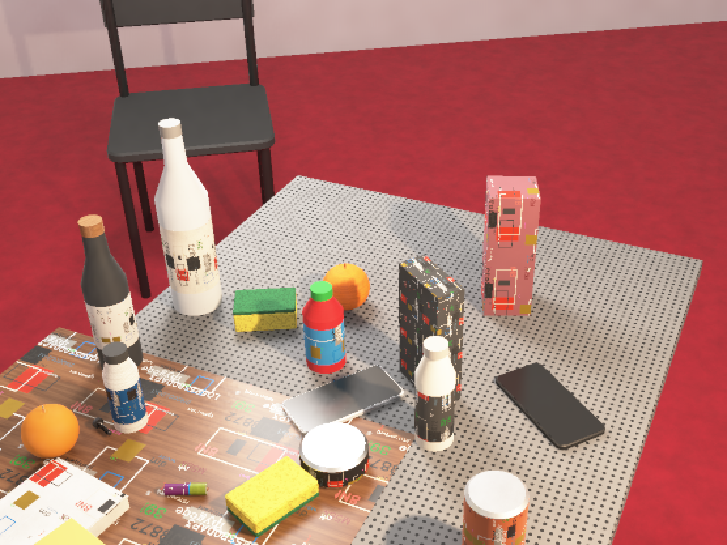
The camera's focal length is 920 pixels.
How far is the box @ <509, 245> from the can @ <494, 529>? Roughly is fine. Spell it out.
Twenty inches
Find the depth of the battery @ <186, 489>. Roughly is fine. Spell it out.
Forty-three inches
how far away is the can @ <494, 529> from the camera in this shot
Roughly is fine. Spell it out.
Thirty-six inches
